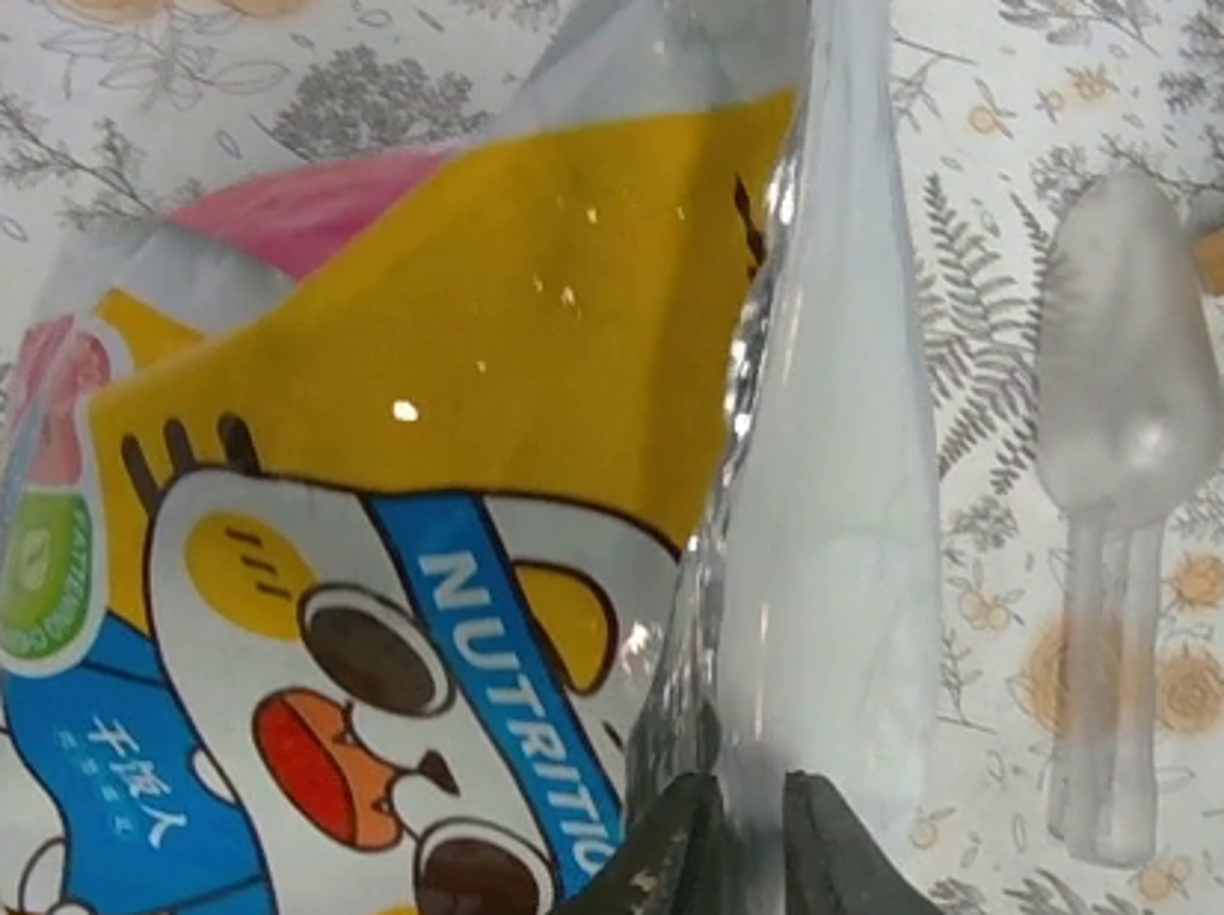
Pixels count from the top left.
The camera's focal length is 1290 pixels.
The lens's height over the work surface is 39 cm.
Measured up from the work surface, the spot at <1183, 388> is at 3 cm.
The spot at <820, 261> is 26 cm above the work surface.
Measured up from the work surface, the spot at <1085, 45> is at 0 cm.
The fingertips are 25 cm off the work surface.
